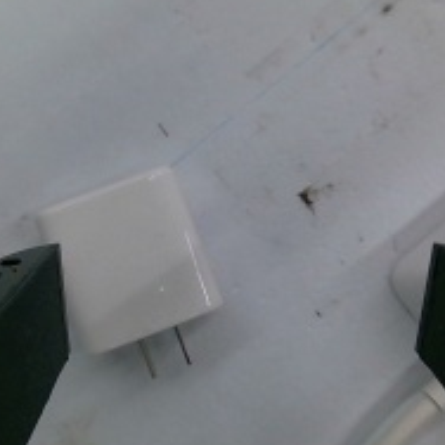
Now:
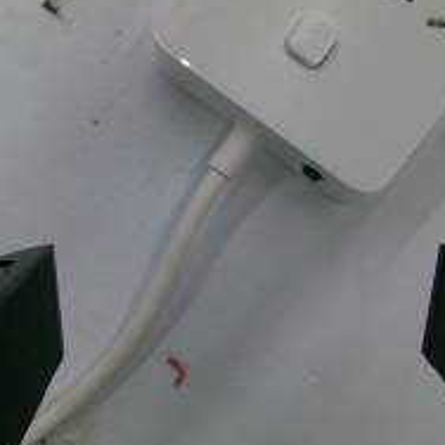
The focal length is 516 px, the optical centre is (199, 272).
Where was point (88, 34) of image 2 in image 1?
[333, 232]
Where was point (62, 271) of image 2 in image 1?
[249, 442]
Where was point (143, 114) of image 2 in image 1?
[362, 318]
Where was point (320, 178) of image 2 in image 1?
out of view
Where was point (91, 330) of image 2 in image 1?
out of view
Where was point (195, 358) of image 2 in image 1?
out of view
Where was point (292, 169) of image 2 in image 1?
out of view
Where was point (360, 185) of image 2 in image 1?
out of view
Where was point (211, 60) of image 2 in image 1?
out of view
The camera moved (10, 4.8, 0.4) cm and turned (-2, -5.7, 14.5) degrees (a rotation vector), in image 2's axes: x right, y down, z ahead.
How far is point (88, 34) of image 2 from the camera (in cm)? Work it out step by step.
Same point in image 1: (333, 232)
Lens distortion: small
With the camera's turn undone = (333, 232) rotated by (2, 5.7, -14.5) degrees = (372, 172)
Parallax in x = 372 − 88 = 284 px
Pixels from centre = 372 − 199 = 173 px
Depth = (focal length × move right − pixels from centre × move ahead) ÷ parallax = (516 × 10 − 173 × 0.4) ÷ 284 = (5160 − 69.2) ÷ 284 = 5090.8 ÷ 284 = 17.9 cm
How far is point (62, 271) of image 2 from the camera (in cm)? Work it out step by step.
Same point in image 1: (249, 442)
Lens distortion: small
With the camera's turn undone = (249, 442) rotated by (2, 5.7, -14.5) degrees = (340, 401)
Parallax in x = 340 − 62 = 278 px
Pixels from centre = 340 − 199 = 141 px
Depth = (focal length × move right − pixels from centre × move ahead) ÷ parallax = (516 × 10 − 141 × 0.4) ÷ 278 = (5160 − 56.4) ÷ 278 = 5103.6 ÷ 278 = 18.4 cm
